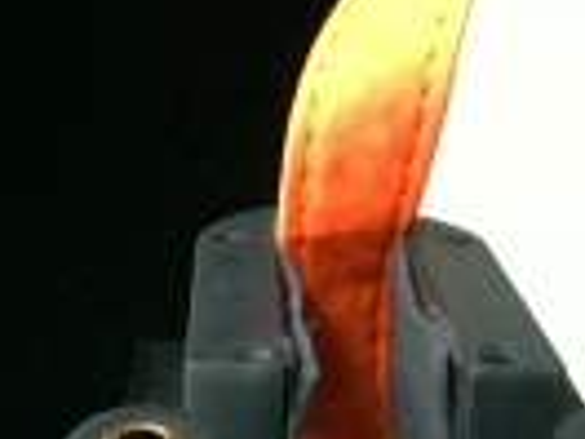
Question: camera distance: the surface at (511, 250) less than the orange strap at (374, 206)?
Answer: No

